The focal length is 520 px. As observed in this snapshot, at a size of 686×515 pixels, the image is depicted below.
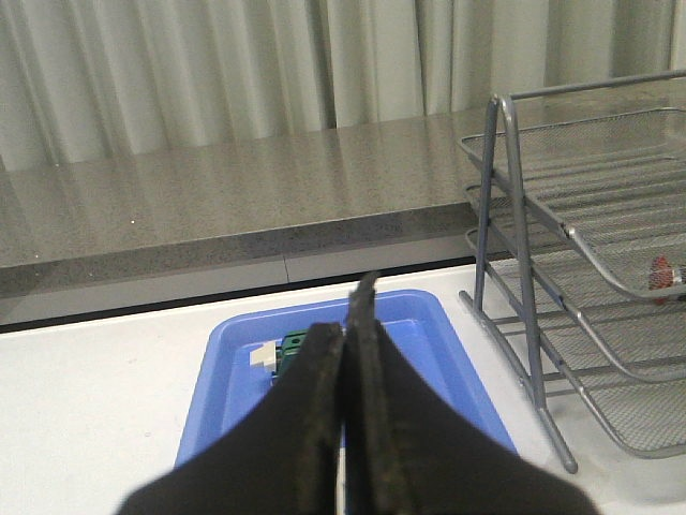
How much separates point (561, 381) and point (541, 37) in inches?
36.84

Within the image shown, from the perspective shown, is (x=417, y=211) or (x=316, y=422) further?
(x=417, y=211)

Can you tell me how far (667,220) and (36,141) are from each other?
125.6 cm

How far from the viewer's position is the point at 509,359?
1.671 feet

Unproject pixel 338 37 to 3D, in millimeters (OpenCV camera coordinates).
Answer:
(-13, -432, 1161)

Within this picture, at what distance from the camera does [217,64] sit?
1.18m

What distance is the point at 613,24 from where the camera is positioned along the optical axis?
3.889 ft

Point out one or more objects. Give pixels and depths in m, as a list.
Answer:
- blue tray (226, 376): 0.554 m

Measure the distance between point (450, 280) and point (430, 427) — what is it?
0.64 m

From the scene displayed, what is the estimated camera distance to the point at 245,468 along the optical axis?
0.07 metres

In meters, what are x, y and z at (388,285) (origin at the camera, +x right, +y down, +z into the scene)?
(0.061, 0.071, 0.715)

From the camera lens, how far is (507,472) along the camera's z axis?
0.07 meters

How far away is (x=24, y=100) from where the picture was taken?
118.0 cm

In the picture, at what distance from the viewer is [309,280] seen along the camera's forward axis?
0.74 m

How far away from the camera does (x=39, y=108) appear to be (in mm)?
1189

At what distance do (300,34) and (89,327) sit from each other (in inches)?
29.65

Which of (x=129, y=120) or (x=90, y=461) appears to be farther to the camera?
(x=129, y=120)

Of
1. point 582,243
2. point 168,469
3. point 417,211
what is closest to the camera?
point 582,243
